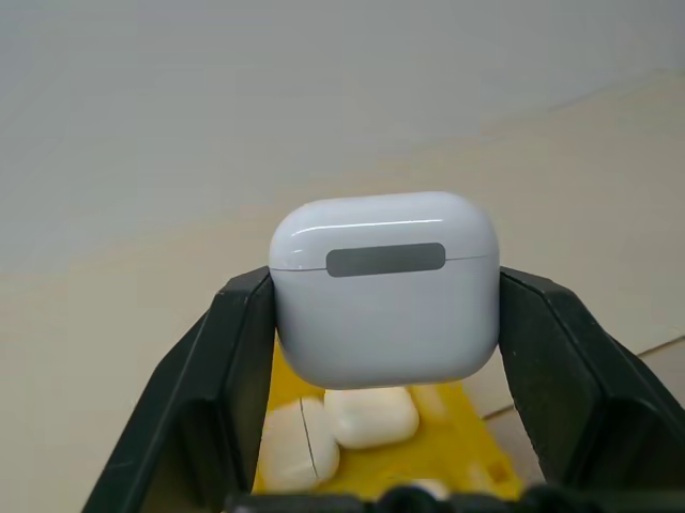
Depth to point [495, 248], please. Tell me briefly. The range from the camera to point [495, 248] is 3.5 inches.
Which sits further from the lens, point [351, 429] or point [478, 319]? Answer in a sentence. In terms of distance to the camera, between point [478, 319] and point [351, 429] the larger belongs to point [351, 429].
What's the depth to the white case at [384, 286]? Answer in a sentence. The camera's distance to the white case at [384, 286] comes out to 3.4 inches.
